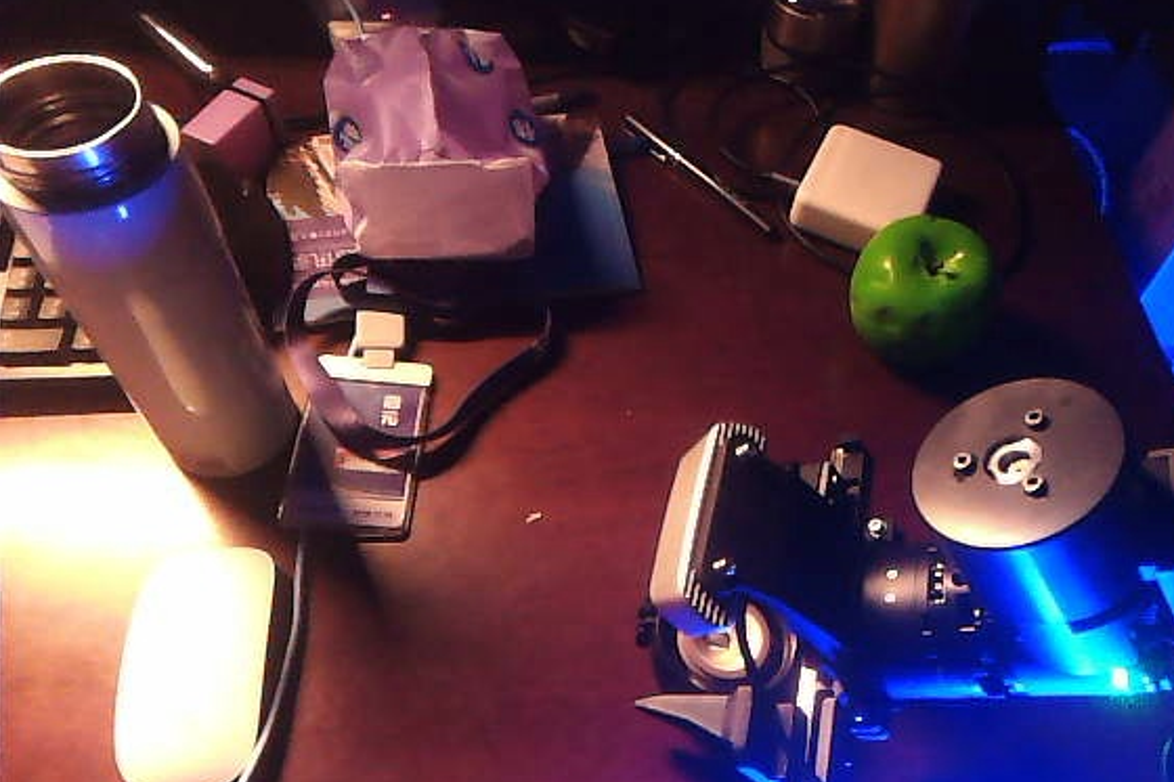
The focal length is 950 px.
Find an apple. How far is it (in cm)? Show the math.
Position in the image: (923, 279)
Opposite edges: (921, 214), (921, 365)
Apparent size = 365 - 214 = 151 px
True size: about 8.3 cm
Distance = focal length * true size / apparent size = 950 * 8.3 / 151 = 52.2 cm
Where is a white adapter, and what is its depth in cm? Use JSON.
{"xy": [866, 183], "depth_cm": 59.7}
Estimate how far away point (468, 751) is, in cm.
41.9
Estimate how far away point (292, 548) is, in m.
0.464
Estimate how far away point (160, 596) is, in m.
0.431
